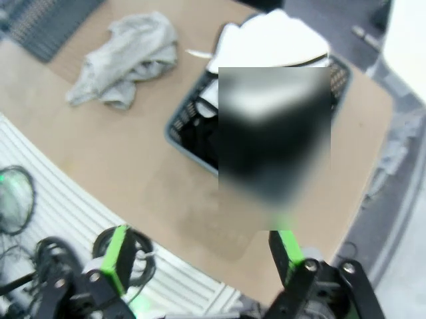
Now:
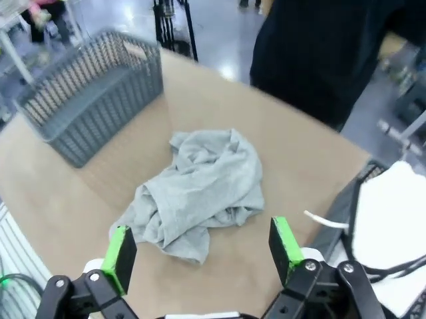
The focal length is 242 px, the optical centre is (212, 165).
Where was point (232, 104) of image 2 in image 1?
out of view
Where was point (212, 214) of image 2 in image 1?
[131, 67]
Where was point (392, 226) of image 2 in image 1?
[247, 48]
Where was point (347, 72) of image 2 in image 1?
out of view
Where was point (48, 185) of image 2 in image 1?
[26, 81]
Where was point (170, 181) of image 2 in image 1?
[102, 49]
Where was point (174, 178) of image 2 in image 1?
[105, 47]
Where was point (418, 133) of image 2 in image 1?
hidden
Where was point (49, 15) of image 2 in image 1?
out of view
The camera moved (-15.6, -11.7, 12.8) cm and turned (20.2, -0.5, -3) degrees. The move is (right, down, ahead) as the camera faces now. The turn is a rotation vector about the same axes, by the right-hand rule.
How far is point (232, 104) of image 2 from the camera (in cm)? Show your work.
Match in image 1: out of view, so can't triangulate
Estimated depth ≈ 53.9 cm
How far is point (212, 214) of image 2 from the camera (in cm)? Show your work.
Match in image 1: (131, 67)
Lens distortion: too large to triangulate
Estimated depth ≈ 36.3 cm
